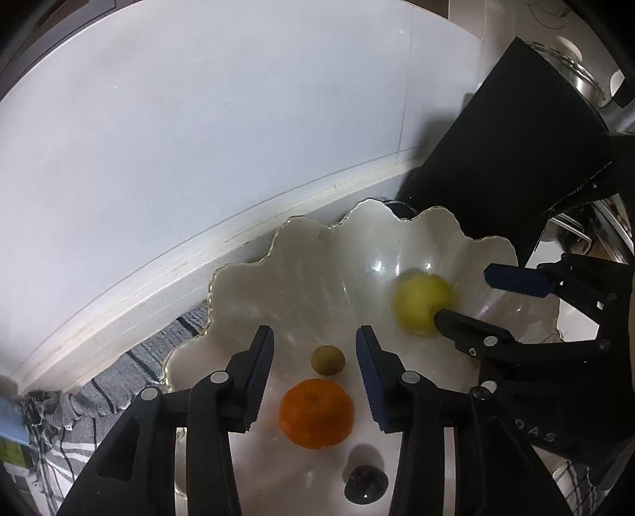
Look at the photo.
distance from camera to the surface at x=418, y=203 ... 245 mm
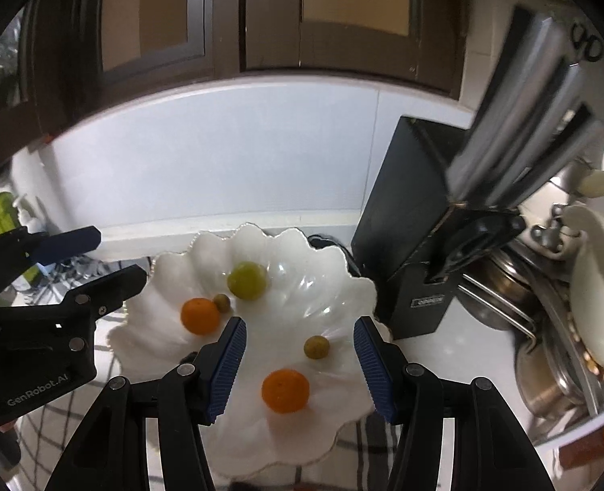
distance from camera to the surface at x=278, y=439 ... 167 mm
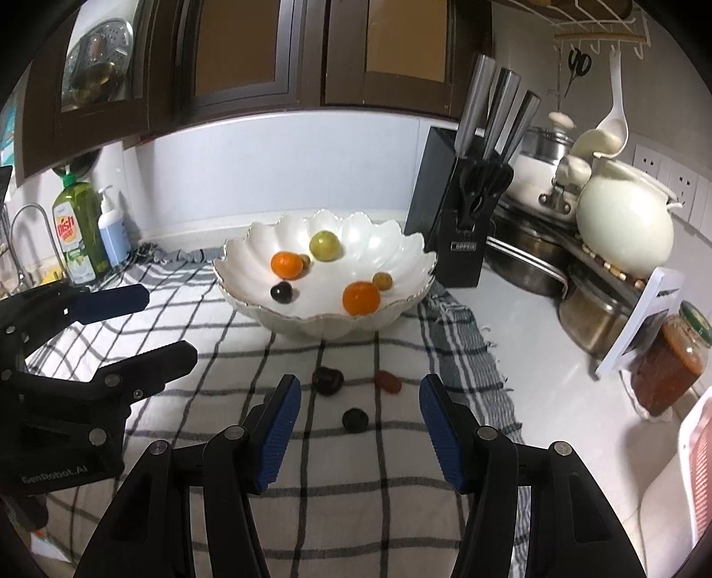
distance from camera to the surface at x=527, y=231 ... 366 mm
